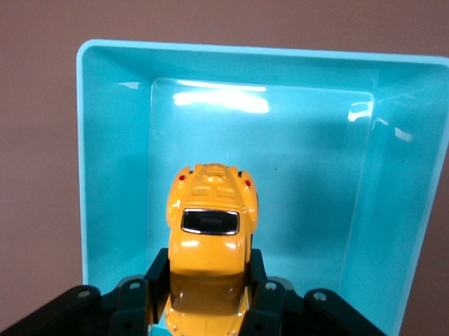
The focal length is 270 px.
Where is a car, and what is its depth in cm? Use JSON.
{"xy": [212, 203], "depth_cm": 13.0}
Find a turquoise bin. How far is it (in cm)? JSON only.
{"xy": [337, 133], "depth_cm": 26.2}
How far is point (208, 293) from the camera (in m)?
0.129
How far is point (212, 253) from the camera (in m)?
0.125
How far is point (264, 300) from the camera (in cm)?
10.6
